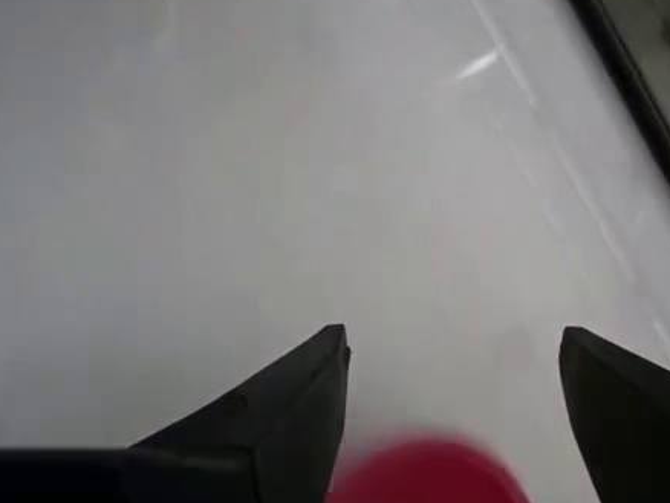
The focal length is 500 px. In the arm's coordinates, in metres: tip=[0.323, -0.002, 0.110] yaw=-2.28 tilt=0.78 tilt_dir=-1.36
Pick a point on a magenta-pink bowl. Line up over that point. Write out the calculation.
Magenta-pink bowl: pixel (430, 483)
Where the gripper would land: (285, 359)
Gap right in the picture ≈ 0.072 m
Gap up in the picture ≈ -0.057 m
Picture right, in the arm's axes = (cos(yaw), sin(yaw)) = (cos(-2.28), sin(-2.28)) = (-0.651, -0.759)
Picture up, in the arm's axes = (-sin(yaw), cos(yaw)) = (0.759, -0.651)
Move = gap right * picture right + gap up * picture up = 0.072 * (-0.651, -0.759) + (-0.057) * (0.759, -0.651) = (-0.090, -0.018) m
Target = tip + move = (0.323, -0.002) + (-0.090, -0.018) = (0.233, -0.020) m
Distance to move = sqrt((-0.090)^2 + (-0.018)^2) = 0.092 m
Already lined up (within 0.02 m)? 0.092 >= 0.02, so no
